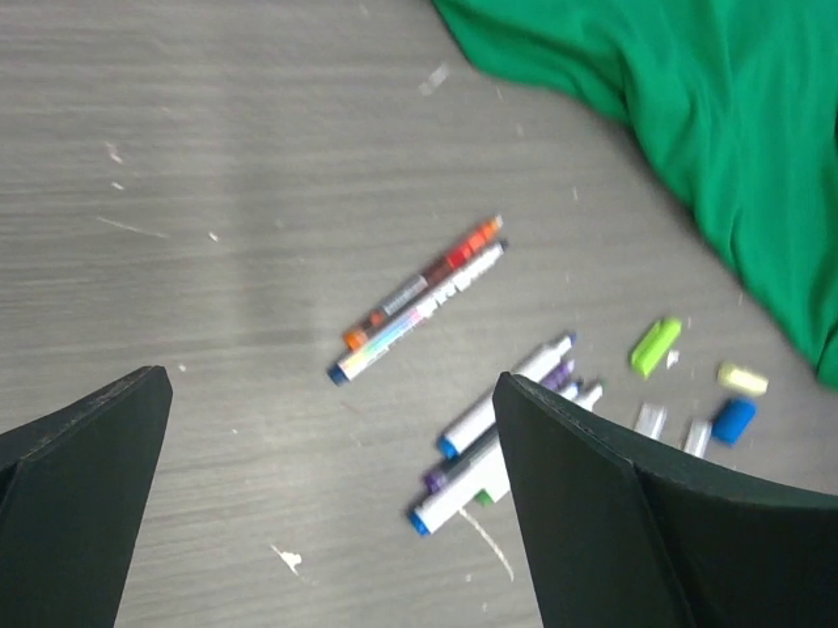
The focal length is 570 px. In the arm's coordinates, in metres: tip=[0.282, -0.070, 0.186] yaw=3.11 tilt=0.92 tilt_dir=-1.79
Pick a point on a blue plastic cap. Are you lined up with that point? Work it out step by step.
Blue plastic cap: pixel (732, 419)
Spot straight below the gripper: (261, 356)
Error right in the picture ~ 0.312 m
Error up in the picture ~ -0.046 m
Picture right, in the arm's axes = (cos(yaw), sin(yaw)) = (cos(3.11), sin(3.11)) = (-1.000, 0.032)
Picture up, in the arm's axes = (-sin(yaw), cos(yaw)) = (-0.032, -1.000)
Move = error right * picture right + error up * picture up = 0.312 * (-1.000, 0.032) + (-0.046) * (-0.032, -1.000) = (-0.311, 0.056) m
Target = tip + move = (0.282, -0.070) + (-0.311, 0.056) = (-0.029, -0.014) m
Distance to move = sqrt((-0.311)**2 + 0.056**2) = 0.316 m
Lined up (within 0.02 m)? 0.316 >= 0.02, so no
